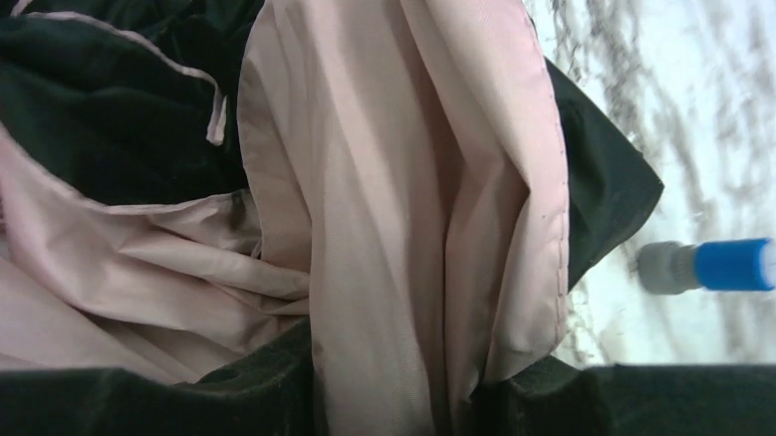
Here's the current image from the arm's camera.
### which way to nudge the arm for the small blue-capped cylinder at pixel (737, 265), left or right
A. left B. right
B. right

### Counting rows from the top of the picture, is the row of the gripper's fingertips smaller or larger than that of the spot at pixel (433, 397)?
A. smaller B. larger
A. smaller

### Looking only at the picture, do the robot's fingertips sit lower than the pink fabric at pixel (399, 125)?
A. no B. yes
B. yes

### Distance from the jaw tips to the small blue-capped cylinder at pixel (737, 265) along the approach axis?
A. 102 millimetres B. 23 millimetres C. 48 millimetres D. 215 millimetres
C. 48 millimetres

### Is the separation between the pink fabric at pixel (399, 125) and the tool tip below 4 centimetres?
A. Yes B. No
B. No

